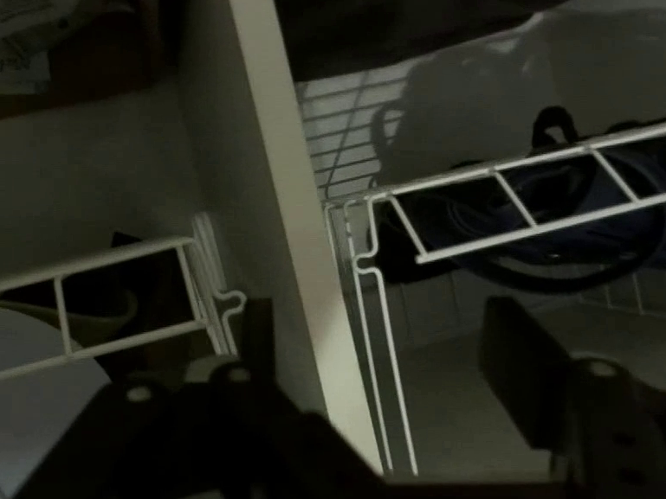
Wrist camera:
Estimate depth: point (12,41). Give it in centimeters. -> About 43.8 cm from the camera.
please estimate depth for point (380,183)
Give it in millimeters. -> Maybe 583 mm.
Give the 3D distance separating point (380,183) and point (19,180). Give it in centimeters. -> That's roughly 31.3 cm.
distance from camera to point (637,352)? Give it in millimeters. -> 485 mm or so.
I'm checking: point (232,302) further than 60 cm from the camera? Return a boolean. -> false
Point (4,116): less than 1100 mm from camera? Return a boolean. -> true
